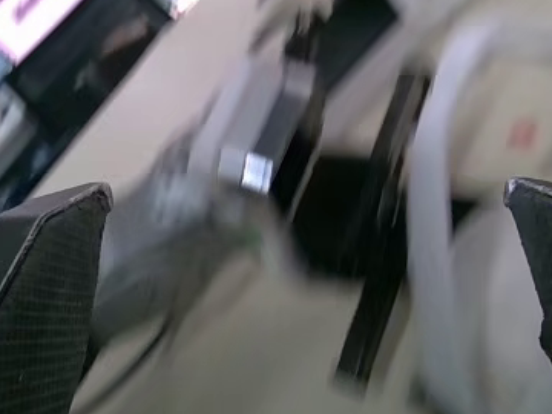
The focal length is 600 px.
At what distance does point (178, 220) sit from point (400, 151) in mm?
107

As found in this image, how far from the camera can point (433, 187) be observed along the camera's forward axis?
151 mm

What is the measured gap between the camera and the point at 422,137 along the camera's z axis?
0.151 metres

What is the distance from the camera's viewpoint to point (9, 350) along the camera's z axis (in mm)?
67

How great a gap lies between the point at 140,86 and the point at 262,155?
54.7cm

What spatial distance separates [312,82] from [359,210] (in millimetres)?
51

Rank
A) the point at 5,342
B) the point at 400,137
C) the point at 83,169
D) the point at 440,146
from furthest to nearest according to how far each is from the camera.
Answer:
the point at 83,169 → the point at 400,137 → the point at 440,146 → the point at 5,342

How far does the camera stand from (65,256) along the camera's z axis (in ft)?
0.278

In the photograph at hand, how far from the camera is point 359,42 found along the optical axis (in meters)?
0.373

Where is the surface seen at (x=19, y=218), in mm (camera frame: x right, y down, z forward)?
(-34, 2, 80)

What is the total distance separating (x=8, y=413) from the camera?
0.220 feet

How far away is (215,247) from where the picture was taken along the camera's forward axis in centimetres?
27.7

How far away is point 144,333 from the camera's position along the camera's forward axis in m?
0.385

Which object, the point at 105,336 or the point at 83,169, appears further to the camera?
the point at 83,169

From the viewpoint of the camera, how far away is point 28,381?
0.234 feet

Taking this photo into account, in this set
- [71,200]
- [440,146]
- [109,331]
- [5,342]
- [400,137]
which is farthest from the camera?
[109,331]

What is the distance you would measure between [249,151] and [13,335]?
0.117 meters

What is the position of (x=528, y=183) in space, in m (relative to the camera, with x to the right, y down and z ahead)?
(0.041, -0.004, 0.099)

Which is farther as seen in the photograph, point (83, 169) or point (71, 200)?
point (83, 169)

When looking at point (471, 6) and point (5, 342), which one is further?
point (471, 6)

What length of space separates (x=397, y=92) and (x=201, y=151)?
89 millimetres

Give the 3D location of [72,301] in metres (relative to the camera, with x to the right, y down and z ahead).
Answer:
(-0.029, 0.013, 0.087)

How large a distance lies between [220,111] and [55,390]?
4.61 inches
